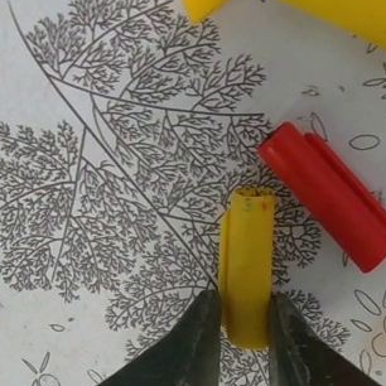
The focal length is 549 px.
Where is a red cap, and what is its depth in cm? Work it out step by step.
Location: (325, 196)
Opposite edges: (310, 212), (354, 172)
Size in pixels = sqrt((354 - 310)^2 + (212 - 172)^2) = 59 px
Actual size: about 1.5 cm
Distance = focal length * actual size / size in pixels = 549 * 1.5 / 59 = 14.0 cm
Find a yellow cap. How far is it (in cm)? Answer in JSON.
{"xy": [247, 259], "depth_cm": 13.8}
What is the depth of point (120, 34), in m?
0.133
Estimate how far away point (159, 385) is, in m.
0.083
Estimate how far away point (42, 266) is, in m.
0.152
